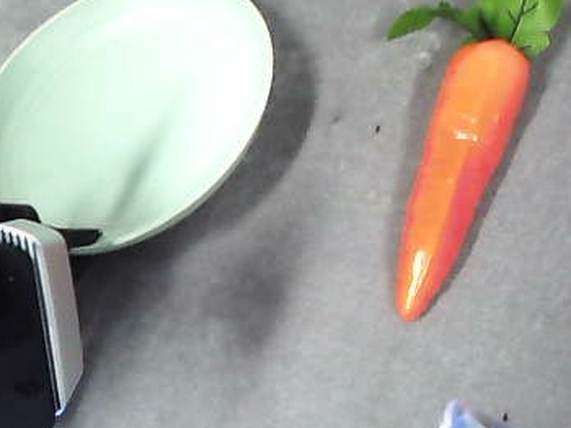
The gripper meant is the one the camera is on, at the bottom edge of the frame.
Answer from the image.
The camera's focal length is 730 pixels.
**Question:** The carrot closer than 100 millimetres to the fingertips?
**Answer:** nope

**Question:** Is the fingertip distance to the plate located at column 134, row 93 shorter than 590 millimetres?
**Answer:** yep

